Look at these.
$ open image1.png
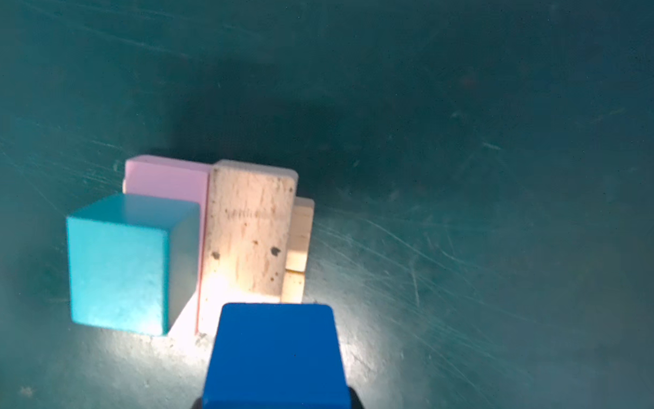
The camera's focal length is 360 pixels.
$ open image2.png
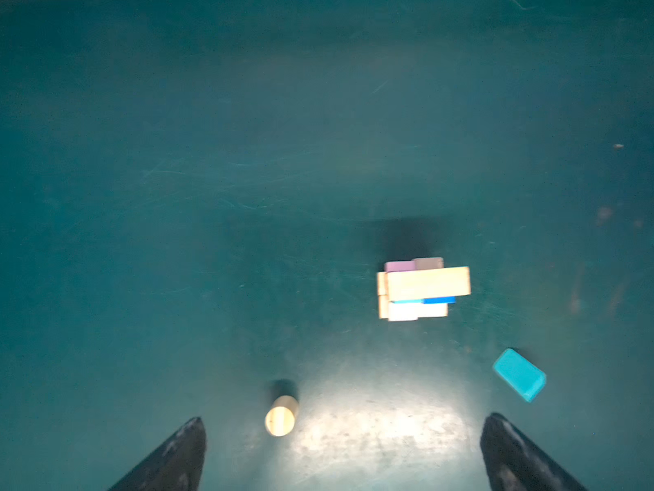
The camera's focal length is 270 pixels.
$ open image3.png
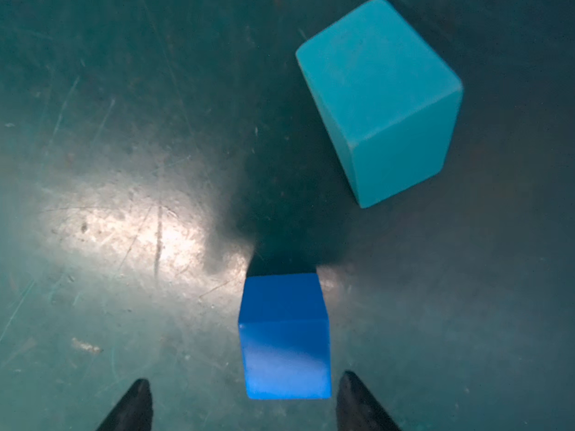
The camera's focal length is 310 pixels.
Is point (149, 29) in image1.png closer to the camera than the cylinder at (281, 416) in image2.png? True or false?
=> True
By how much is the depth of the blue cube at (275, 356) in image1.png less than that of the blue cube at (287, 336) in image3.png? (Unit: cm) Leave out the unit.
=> 2.4
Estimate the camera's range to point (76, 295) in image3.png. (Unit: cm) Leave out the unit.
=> 12.8
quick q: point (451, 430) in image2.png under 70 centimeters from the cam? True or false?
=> True
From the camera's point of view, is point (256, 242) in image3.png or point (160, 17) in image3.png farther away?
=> point (256, 242) in image3.png
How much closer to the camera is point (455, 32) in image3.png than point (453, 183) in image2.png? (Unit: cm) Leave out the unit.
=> 21.7
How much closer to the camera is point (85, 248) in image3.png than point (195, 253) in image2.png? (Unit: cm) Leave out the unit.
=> 21.8
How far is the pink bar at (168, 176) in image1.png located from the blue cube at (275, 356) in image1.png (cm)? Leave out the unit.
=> 6.8
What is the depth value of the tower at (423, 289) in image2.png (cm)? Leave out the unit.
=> 24.3
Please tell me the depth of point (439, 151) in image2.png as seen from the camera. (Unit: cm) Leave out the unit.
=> 32.9
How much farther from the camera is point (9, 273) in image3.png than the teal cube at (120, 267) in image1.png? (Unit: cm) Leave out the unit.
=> 3.2
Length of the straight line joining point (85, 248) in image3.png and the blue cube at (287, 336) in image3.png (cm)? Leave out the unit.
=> 9.1
